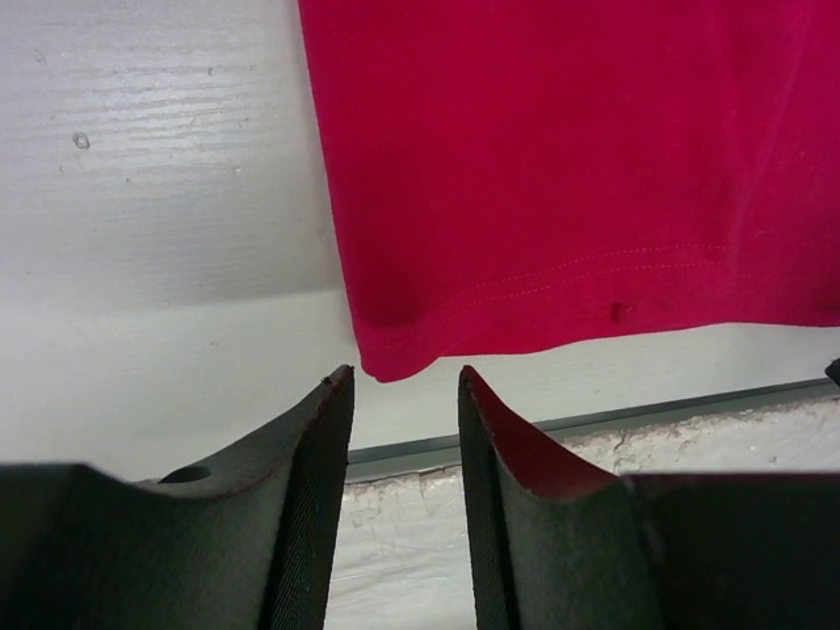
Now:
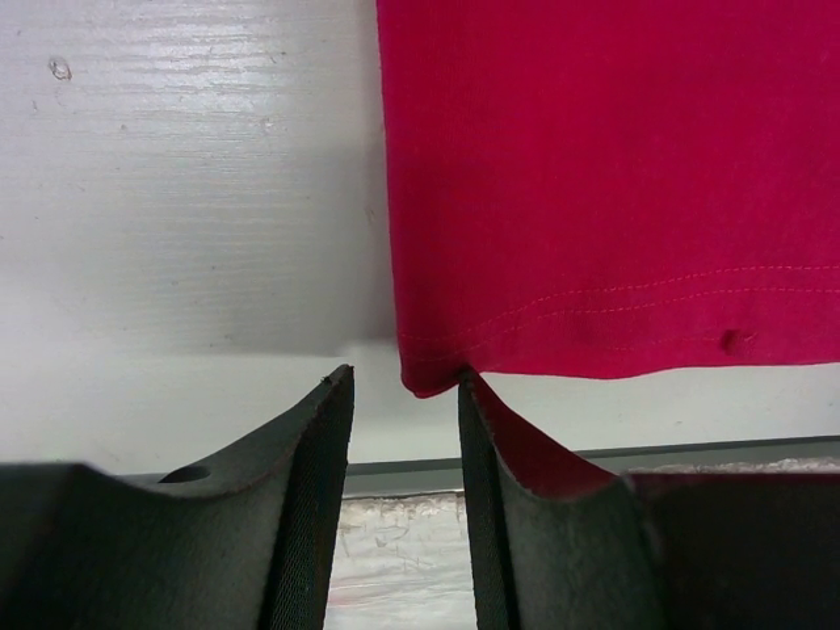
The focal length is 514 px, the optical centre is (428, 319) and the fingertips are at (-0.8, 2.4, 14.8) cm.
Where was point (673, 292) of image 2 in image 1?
[562, 275]
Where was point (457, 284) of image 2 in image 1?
[393, 282]
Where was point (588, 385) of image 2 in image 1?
[513, 360]
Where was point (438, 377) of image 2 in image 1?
[391, 363]
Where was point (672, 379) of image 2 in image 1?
[579, 351]
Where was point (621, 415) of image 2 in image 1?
[548, 386]
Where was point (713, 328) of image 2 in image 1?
[599, 304]
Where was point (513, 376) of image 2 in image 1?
[453, 358]
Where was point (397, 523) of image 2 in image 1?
[369, 505]
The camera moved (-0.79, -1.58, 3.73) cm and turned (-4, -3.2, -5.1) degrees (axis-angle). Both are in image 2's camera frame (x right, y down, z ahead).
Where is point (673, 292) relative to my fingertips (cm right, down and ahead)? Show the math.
Same point in image 1: (562, 275)
Lens distortion: small
Corrected for the turn = (562, 275) rotated by (4, 3.2, 5.1) degrees = (599, 251)
Parallax in x = 599 − 673 = -74 px
Pixels from centre = 599 − 428 = 171 px
Depth = (focal length × move right − pixels from centre × move ahead) / parallax = (514 × (-0.79) − 171 × 3.73) / (-74) = (-406.06 − 637.83) / (-74) = -1043.89 / (-74) = 14.1 cm
Right of the camera = (x − centre x) × depth / focal length = (673 − 428) × 14.1 / 514 = 6.7 cm
Down from the camera = (y − centre y) × depth / focal length = (292 − 319) × 14.1 / 514 = -0.7 cm
From the fingertips = (right, down, depth) − fingertips = (6.7, -0.7, 14.1) − (-0.8, 2.4, 14.8) = (7.5, -3.1, -0.7) cm
Between the fingers? no
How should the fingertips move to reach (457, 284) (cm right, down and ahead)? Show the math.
Same point in image 1: (393, 282)
Lens distortion: small
Corrected for the turn = (393, 282) rotated by (4, 3.2, 5.1) degrees = (427, 244)
Parallax in y = 244 − 284 = -40 px
Pixels from centre = 244 − 319 = -75 px
Depth = (focal length × move down − pixels from centre × move ahead) / parallax = (514 × (-1.58) − (-75) × 3.73) / (-40) = (-812.12 − (-279.75)) / (-40) = -532.37 / (-40) = 13.3 cm
Right of the camera = (x − centre x) × depth / focal length = (457 − 428) × 13.3 / 514 = 0.8 cm
Down from the camera = (y − centre y) × depth / focal length = (284 − 319) × 13.3 / 514 = -0.9 cm
From the fingertips = (right, down, depth) − fingertips = (0.8, -0.9, 13.3) − (-0.8, 2.4, 14.8) = (1.6, -3.3, -1.5) cm
Between the fingers? no
